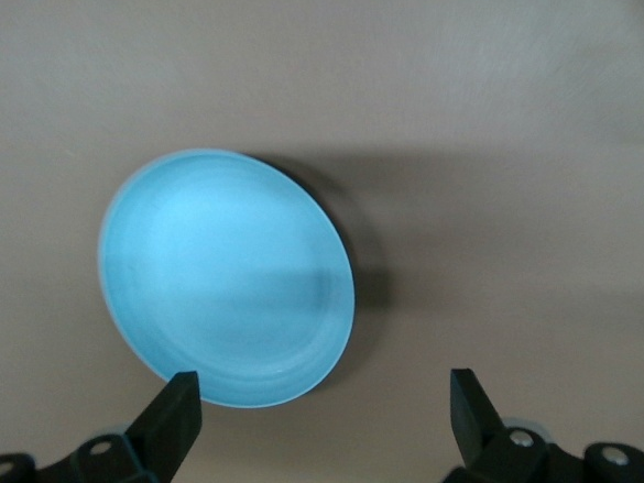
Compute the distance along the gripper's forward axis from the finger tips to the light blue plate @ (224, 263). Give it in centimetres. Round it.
approximately 17 cm
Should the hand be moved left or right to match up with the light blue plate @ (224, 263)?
left
